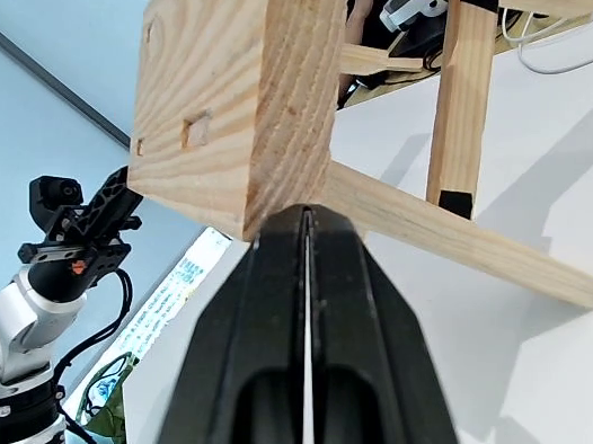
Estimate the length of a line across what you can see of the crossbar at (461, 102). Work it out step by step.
Real size ≈ 2.4 cm
Edges: (438, 100), (487, 105)
Apparent size = √((487 − 438)² + (105 − 100)²) = 49 px
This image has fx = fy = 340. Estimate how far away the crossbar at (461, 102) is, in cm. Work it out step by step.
Distance = focal length × real size / apparent size = 340 × 2.4 / 49 = 16.7 cm
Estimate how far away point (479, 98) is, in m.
0.170
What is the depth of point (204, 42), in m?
0.138
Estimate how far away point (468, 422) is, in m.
0.215
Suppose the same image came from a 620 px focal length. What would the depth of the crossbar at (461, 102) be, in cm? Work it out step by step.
Distance = focal length × real size / apparent size = 620 × 2.4 / 49 = 30.4 cm
